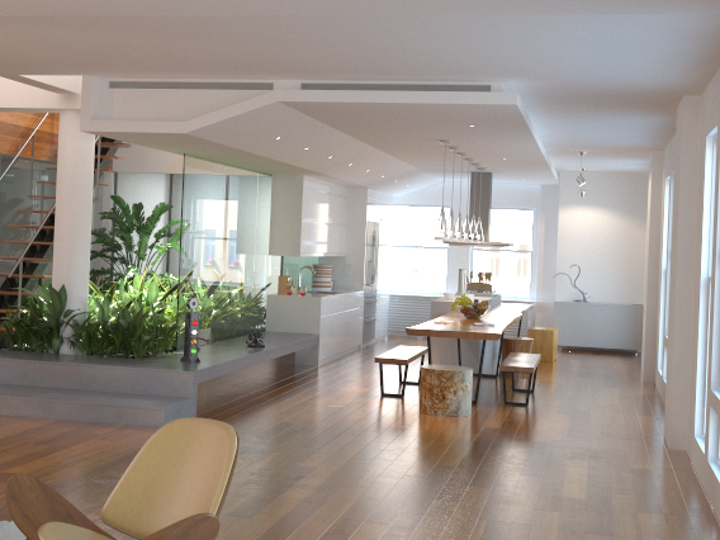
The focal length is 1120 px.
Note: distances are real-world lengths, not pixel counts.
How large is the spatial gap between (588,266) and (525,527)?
11.6 meters

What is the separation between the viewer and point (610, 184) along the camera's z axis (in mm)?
17158

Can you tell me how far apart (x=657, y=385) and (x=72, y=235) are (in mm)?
6654

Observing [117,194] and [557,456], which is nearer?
[557,456]

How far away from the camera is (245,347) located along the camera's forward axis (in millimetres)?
11359

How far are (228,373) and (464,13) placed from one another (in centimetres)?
537

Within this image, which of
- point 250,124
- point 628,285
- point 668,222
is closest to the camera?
point 250,124

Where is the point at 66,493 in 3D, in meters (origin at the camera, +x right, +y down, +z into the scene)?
(-1.65, 1.25, 6.33)

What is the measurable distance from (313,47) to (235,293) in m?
5.63

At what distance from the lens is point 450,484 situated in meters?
7.03

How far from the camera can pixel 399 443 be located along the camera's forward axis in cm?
842

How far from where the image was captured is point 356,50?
714 centimetres

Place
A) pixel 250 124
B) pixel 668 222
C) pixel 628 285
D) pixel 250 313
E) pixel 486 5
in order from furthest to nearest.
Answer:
1. pixel 628 285
2. pixel 250 313
3. pixel 668 222
4. pixel 250 124
5. pixel 486 5

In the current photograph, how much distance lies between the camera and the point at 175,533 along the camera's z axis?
3824 mm

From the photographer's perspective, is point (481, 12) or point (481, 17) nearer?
point (481, 12)

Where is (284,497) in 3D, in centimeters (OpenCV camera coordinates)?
(-43, 130, 648)

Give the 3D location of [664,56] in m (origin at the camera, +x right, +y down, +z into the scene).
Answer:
(1.88, -1.32, 6.93)

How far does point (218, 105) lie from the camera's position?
343 inches

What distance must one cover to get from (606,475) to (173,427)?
3866 mm

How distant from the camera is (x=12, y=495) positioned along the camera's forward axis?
4191 mm

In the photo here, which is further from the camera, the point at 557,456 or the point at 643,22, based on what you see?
the point at 557,456

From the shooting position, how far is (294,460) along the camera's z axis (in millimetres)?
7565

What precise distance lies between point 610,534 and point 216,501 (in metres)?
2.59
